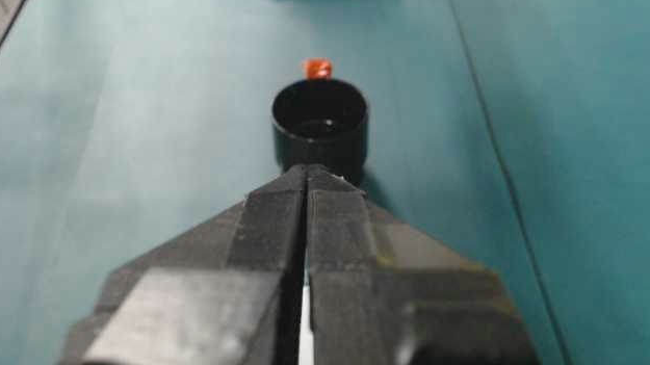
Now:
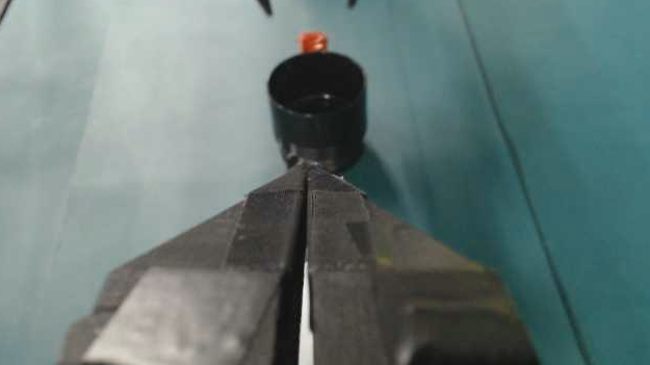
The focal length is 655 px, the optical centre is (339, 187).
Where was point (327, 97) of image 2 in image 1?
[329, 123]
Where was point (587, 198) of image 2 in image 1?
[582, 232]
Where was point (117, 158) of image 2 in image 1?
[117, 174]
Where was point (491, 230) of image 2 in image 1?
[487, 261]
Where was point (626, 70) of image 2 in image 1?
[623, 108]
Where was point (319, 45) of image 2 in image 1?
[323, 71]
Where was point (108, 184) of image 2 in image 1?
[108, 200]
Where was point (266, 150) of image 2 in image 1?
[267, 173]
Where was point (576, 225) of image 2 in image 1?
[571, 259]
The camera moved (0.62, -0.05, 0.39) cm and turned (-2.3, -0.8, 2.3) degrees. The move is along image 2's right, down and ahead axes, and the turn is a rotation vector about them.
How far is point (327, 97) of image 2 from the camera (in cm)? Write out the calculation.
Match in image 1: (329, 123)
Lens distortion: small
Corrected for the turn = (329, 123) rotated by (2.3, 0.8, -2.3) degrees = (335, 97)
Disparity in x = 335 - 327 = 8 px, too small to triangulate
Depth ≈ 51.2 cm
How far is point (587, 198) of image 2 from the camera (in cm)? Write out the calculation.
Match in image 1: (582, 232)
Lens distortion: small
Corrected for the turn = (582, 232) rotated by (2.3, 0.8, -2.3) degrees = (593, 196)
Disparity in x = 593 - 587 = 6 px, too small to triangulate
Depth ≈ 46.6 cm
